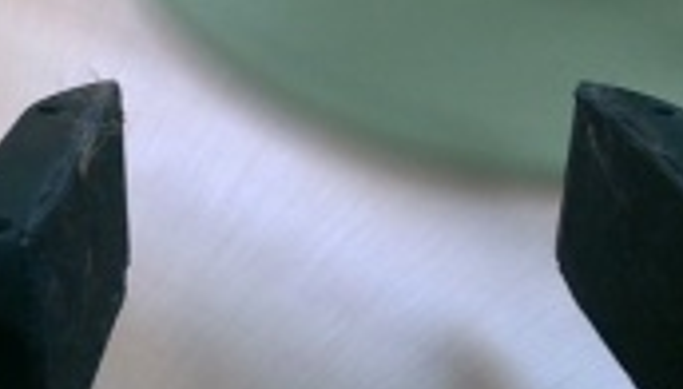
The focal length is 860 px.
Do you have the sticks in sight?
No.

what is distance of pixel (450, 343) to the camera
Maybe 126 mm.

